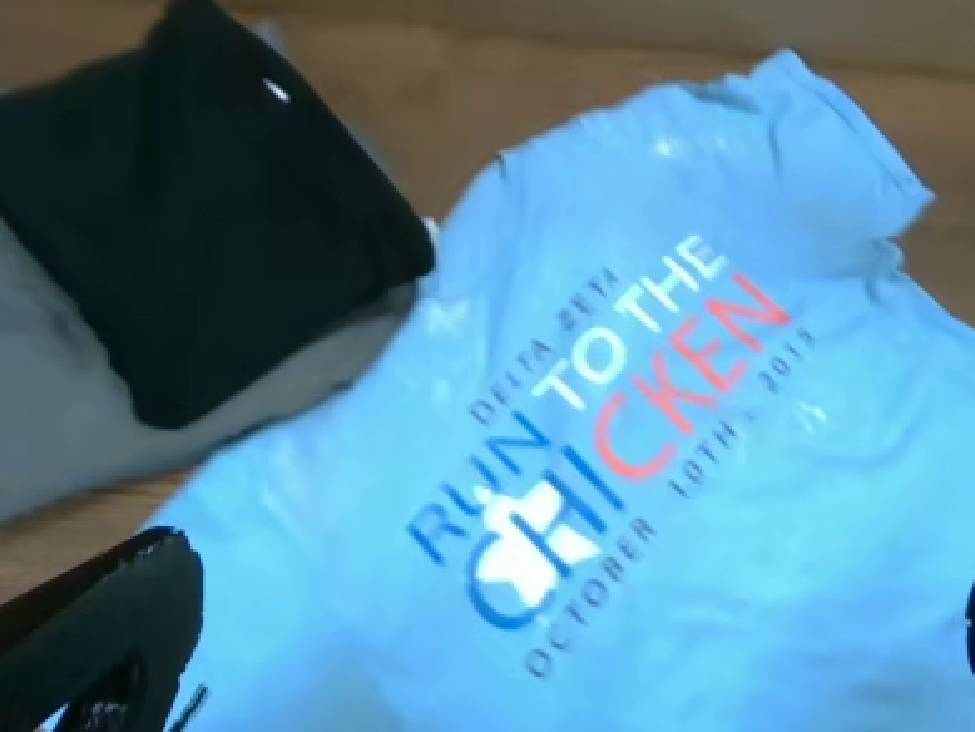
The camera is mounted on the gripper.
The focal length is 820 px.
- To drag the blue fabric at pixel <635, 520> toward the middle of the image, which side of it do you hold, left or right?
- left
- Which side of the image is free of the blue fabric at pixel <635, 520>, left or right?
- left
